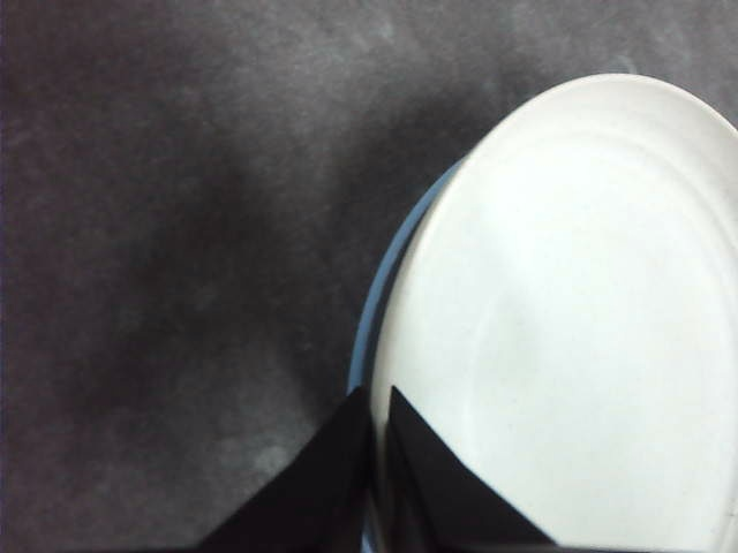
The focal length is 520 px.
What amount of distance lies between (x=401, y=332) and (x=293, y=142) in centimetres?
8.2

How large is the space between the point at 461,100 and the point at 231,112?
8.5cm

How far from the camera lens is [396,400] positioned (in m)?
0.113

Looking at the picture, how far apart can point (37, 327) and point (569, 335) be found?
153mm

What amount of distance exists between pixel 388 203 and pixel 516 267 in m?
0.051

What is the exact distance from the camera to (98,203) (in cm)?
15.0

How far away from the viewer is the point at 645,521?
0.606 feet

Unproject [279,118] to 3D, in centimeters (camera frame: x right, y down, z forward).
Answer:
(-3.2, -5.2, 17.1)

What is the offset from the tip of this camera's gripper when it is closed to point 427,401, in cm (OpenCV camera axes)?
(1.1, 0.2, 0.8)

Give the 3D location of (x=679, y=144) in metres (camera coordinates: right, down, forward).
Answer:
(0.105, -0.046, 0.182)

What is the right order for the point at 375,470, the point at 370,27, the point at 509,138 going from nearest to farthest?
the point at 375,470
the point at 509,138
the point at 370,27

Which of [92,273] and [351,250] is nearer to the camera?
[92,273]

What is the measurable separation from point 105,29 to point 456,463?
0.157m

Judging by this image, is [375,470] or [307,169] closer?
[375,470]

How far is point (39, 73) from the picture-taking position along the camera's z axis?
149mm

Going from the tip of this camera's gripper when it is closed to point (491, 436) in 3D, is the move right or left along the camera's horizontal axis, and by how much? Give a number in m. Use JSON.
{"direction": "right", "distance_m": 0.031}

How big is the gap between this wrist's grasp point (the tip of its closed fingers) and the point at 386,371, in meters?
0.019

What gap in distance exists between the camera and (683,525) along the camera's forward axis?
19.7 centimetres

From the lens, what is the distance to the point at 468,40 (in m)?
0.201

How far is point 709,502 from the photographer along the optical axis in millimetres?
204

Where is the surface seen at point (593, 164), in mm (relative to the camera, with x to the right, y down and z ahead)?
(68, -36, 166)

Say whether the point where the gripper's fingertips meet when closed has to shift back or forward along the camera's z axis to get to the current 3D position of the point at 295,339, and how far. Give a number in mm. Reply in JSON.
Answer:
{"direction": "forward", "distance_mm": 40}

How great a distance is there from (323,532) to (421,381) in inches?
2.39

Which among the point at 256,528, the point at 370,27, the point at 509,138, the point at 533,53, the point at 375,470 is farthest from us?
the point at 533,53

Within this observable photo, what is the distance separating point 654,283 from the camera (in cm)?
19.3

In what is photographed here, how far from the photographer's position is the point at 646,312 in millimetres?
191
